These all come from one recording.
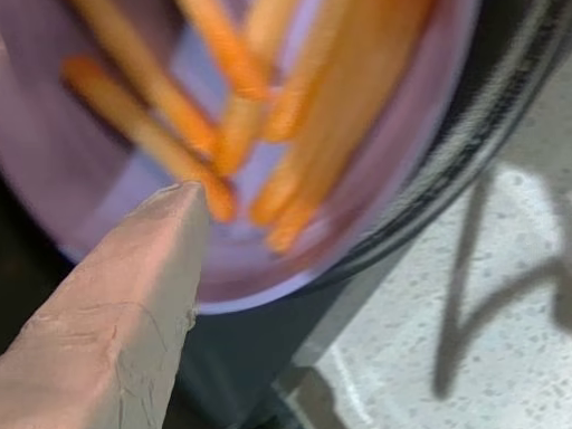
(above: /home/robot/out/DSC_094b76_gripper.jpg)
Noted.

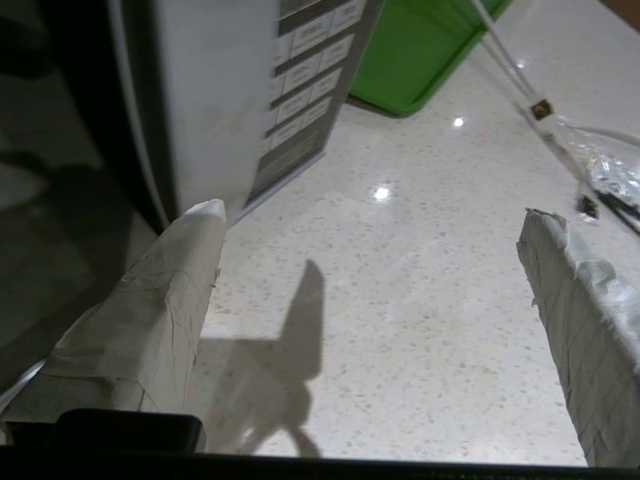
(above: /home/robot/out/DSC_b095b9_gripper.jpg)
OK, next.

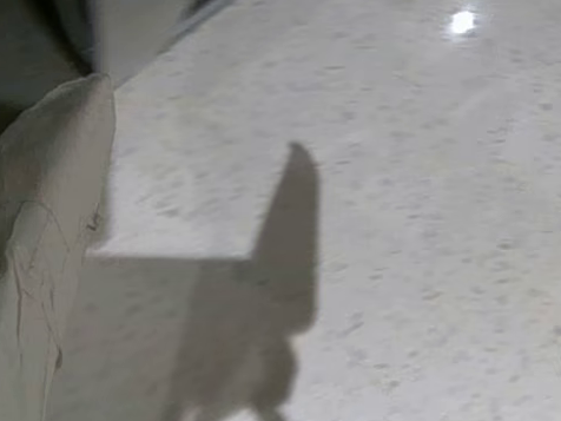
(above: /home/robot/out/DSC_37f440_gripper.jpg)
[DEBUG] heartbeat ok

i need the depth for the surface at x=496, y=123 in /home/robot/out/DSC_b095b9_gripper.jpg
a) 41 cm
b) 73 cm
a)
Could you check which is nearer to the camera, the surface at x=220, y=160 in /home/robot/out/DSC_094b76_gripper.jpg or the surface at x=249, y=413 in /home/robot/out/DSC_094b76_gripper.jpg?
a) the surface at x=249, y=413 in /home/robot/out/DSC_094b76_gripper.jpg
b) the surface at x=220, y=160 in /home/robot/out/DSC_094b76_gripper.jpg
b)
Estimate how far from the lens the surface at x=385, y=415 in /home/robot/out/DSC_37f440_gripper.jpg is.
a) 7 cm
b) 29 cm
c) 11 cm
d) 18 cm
b)
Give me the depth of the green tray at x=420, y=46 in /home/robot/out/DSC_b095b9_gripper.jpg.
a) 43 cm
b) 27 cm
a)
